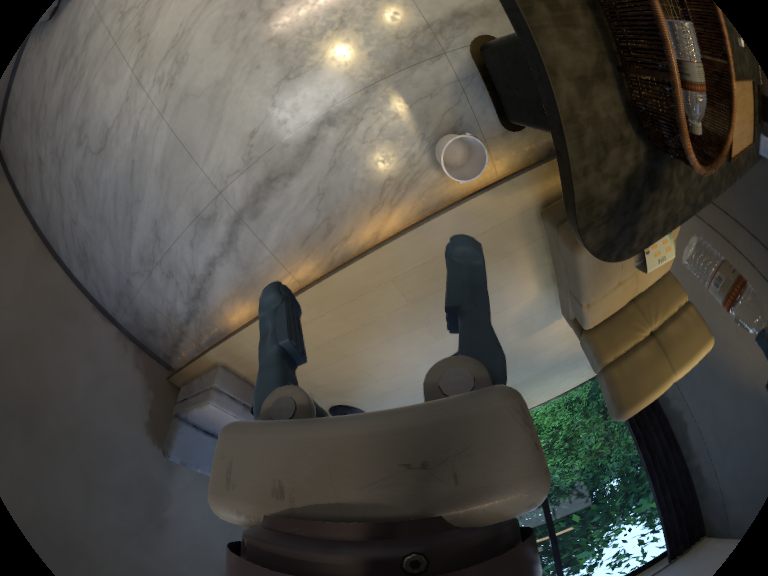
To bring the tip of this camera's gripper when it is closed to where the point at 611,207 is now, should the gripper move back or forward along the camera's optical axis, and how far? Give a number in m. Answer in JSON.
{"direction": "forward", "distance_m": 0.235}

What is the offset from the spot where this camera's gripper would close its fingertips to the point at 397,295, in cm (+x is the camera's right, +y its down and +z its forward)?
(7.7, 4.4, 123.0)

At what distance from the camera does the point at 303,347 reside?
0.104m

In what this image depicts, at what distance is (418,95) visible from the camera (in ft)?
2.865

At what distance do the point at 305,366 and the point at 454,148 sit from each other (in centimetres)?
159.8

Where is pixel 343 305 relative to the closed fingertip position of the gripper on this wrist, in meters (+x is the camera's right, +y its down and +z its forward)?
(-0.205, 0.098, 1.250)

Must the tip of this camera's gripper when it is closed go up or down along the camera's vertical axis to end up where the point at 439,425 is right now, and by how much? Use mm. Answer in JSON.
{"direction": "down", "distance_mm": 30}

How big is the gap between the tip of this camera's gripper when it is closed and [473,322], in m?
0.059

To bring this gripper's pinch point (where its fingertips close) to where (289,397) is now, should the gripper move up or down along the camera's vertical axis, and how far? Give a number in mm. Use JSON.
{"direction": "down", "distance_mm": 38}

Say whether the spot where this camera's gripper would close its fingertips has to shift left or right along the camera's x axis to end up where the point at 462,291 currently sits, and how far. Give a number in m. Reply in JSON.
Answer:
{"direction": "right", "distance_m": 0.035}

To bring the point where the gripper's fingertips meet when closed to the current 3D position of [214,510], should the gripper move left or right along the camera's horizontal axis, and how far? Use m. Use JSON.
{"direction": "left", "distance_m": 0.030}

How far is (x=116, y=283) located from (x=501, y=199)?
2.648m

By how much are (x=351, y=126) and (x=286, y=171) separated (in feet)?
1.147

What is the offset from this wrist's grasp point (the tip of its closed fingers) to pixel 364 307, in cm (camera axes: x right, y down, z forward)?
(-9.6, 10.9, 126.8)

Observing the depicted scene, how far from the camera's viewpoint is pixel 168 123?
777 mm

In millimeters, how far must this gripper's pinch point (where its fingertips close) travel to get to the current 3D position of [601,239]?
542

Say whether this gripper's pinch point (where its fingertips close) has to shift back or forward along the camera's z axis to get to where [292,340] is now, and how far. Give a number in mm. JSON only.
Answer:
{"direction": "back", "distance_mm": 29}

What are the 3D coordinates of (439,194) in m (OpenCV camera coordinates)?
(0.261, -0.440, 1.170)

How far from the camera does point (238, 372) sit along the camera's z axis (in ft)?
5.763

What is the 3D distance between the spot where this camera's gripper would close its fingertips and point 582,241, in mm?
498
